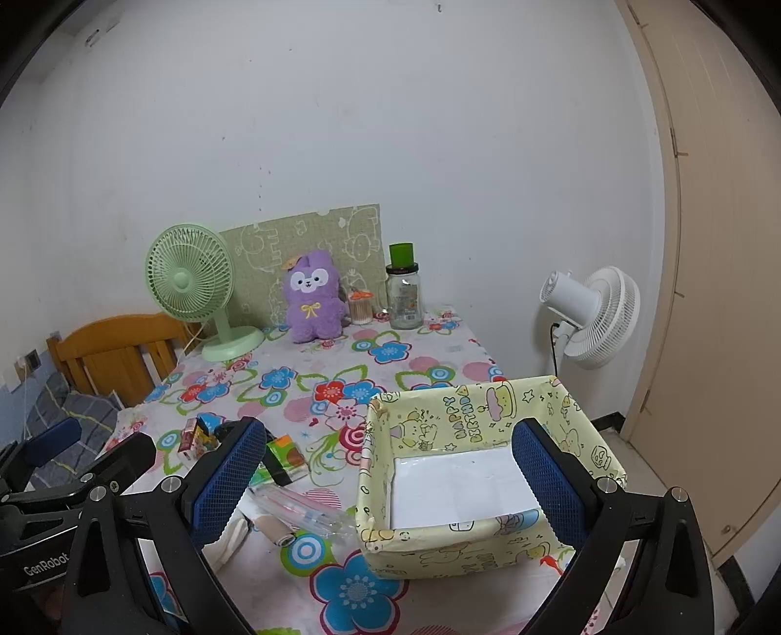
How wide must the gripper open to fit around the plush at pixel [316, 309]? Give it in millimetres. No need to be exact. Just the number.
122
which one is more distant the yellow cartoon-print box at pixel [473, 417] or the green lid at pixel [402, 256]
green lid
